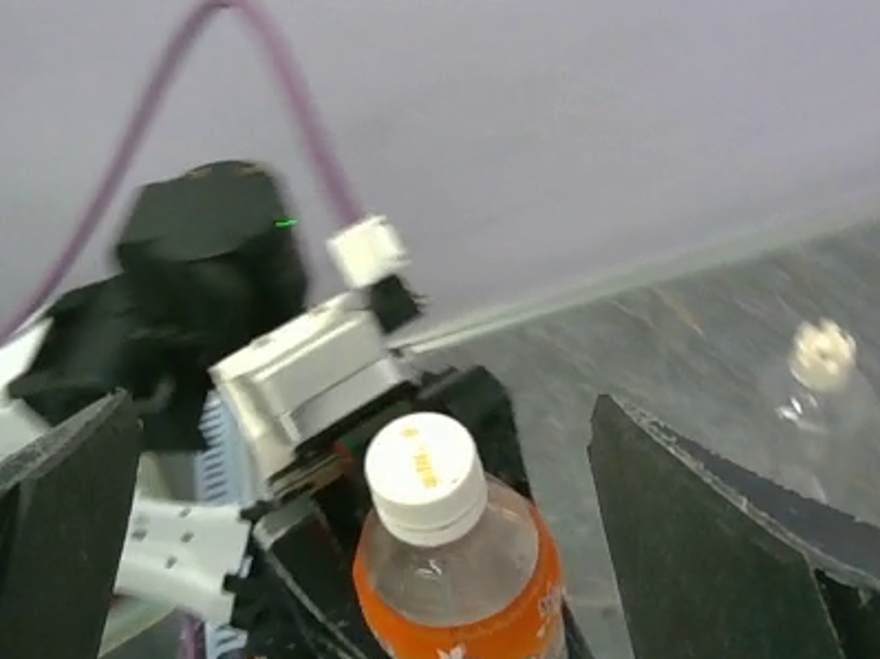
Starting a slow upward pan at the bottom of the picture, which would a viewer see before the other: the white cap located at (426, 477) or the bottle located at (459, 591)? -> The bottle.
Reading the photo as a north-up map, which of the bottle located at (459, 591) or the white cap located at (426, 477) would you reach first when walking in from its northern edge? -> The white cap.
